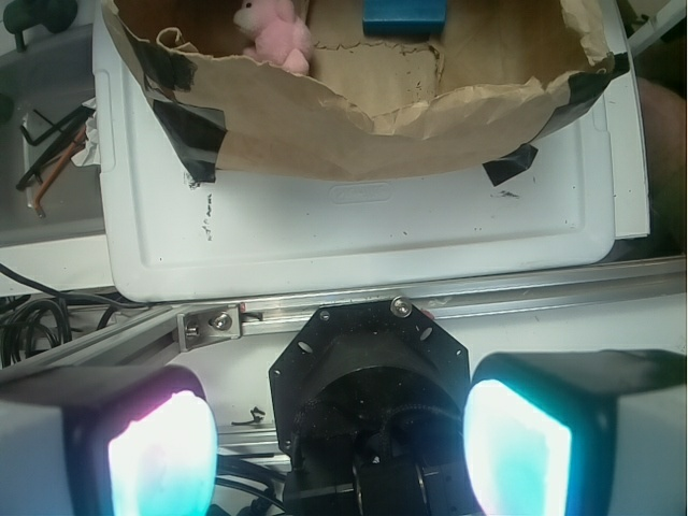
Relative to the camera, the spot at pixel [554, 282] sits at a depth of 27.4 centimetres.
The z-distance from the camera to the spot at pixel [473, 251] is 27.6 centimetres.
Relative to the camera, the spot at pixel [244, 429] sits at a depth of 27.4 centimetres.
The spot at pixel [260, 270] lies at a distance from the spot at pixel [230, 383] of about 9.2 centimetres.
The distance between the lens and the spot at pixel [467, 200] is 28.0 centimetres.
